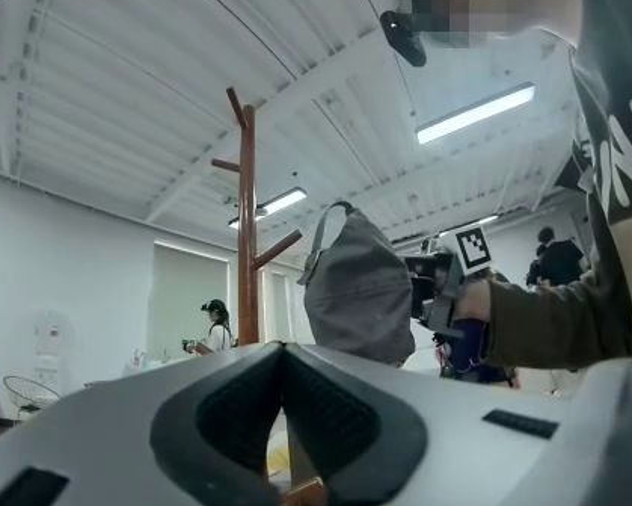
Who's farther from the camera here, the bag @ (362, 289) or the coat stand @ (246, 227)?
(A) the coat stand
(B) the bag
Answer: (A)
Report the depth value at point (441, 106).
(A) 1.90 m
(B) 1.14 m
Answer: (A)
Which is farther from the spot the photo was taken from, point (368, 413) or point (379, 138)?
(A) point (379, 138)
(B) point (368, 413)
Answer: (A)
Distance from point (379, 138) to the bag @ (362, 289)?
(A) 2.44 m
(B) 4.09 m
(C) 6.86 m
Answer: (A)
